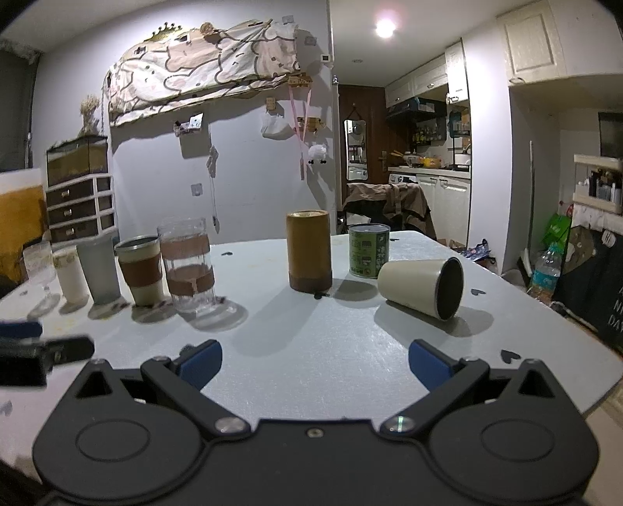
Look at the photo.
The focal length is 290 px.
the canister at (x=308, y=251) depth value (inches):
16.7
